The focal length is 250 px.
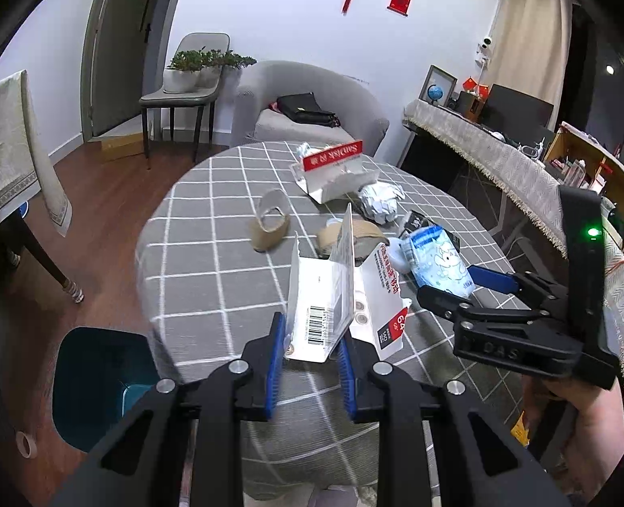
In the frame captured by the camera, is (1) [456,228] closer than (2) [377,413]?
No

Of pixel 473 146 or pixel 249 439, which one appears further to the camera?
pixel 473 146

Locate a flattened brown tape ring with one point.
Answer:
(269, 229)

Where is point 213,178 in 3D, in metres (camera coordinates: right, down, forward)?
(-0.110, -0.085, 0.252)

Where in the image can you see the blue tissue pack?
[442, 265]

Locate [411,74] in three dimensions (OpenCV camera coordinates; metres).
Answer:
(0.687, -1.230, 1.267)

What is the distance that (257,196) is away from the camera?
246mm

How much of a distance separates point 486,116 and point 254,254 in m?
1.921

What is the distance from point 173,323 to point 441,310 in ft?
0.571

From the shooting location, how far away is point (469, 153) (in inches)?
36.85

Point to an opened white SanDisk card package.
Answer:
(331, 301)

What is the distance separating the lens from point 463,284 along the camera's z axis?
198 millimetres

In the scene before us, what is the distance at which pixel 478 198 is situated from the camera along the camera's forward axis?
1.320m

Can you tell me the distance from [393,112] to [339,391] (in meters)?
1.823

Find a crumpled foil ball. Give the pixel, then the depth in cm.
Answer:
[380, 201], 24.7 cm

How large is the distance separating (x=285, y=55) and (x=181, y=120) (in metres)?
0.840

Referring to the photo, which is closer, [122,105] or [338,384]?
[338,384]

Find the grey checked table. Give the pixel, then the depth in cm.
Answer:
[199,241], 18.1 cm

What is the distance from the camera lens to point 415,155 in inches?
56.04

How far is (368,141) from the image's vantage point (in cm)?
104.0

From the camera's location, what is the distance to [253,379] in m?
0.074

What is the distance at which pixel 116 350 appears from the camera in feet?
1.100
